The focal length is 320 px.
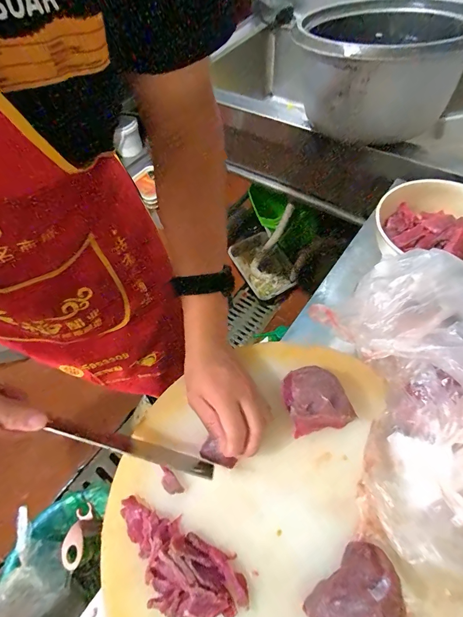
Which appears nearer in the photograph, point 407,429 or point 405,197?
point 407,429

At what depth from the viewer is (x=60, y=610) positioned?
0.686m

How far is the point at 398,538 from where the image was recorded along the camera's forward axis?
0.261 metres

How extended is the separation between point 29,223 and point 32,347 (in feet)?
0.894

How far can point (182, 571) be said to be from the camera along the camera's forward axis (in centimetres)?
27.7

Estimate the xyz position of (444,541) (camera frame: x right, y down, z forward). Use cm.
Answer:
(15.7, 17.2, 23.5)

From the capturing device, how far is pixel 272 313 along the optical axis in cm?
136.5

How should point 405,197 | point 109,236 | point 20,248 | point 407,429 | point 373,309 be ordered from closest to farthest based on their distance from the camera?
point 407,429, point 373,309, point 20,248, point 109,236, point 405,197

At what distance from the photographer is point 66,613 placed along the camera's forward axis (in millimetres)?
688

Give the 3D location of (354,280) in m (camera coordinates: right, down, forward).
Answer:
(0.189, -0.043, 0.491)

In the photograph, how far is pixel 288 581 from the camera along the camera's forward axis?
296 mm

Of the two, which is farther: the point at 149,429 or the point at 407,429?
the point at 149,429

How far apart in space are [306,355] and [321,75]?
50.3 centimetres

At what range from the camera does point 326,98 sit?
0.586 metres

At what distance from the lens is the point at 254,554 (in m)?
0.310

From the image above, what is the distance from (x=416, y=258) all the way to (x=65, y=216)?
36.9cm

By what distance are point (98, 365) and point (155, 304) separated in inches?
6.01

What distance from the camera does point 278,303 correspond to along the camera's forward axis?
1373 mm

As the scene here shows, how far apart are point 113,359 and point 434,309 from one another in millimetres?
490

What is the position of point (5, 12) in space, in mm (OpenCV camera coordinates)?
(-110, -143, 155)

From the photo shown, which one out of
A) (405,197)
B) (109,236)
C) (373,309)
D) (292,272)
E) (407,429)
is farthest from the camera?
(292,272)

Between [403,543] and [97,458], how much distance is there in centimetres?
108.2
